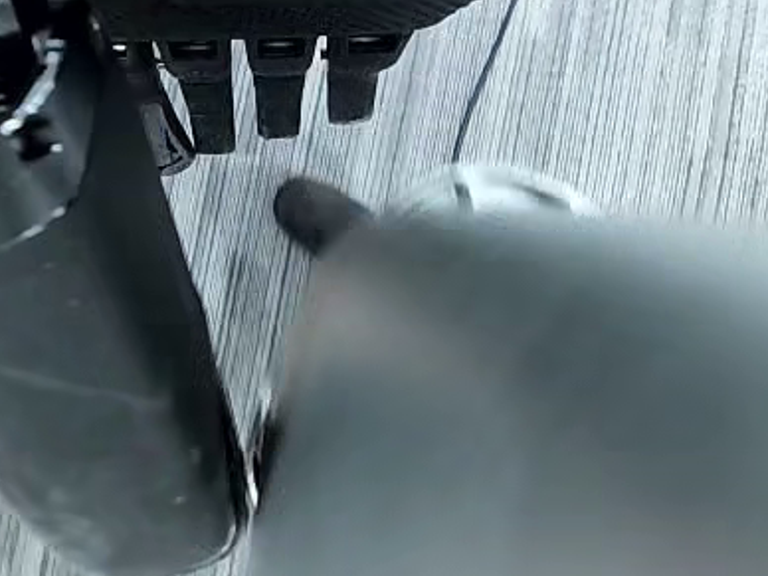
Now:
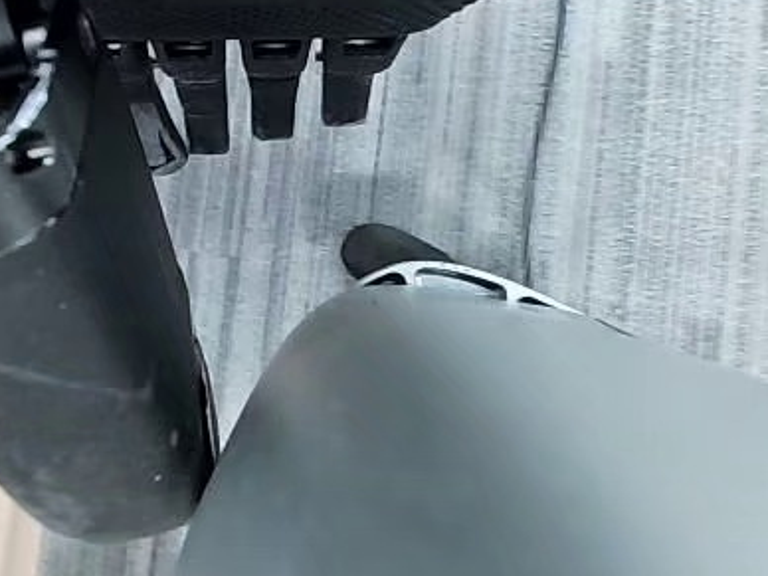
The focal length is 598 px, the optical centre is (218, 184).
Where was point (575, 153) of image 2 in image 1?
[498, 125]
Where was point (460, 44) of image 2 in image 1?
hidden
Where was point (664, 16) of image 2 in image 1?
[586, 5]
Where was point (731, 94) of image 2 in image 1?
[635, 82]
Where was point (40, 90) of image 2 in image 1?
moved
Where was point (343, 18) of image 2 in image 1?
on the gripper
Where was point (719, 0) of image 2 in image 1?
out of view
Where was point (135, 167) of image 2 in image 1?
on the gripper
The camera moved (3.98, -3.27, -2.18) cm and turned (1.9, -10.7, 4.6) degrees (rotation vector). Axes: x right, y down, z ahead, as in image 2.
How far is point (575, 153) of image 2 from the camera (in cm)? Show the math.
Same point in image 1: (498, 125)
Lens distortion: small
Without the rotation = (498, 125) rotated by (-1.9, 10.7, -4.6) degrees = (642, 110)
Disparity in x = 642 − 575 = 67 px
Pixels from centre = 642 − 218 = 424 px
Depth = (focal length × move right − pixels from centre × move ahead) / disparity = (598 × 3.98 − 424 × (-2.18)) / 67 = (2380.04 − (-924.32)) / 67 = 3304.36 / 67 = 49.3 cm
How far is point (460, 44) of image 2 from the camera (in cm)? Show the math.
Same point in image 1: hidden, so can't triangulate
Depth by eye ≈ 52.3 cm
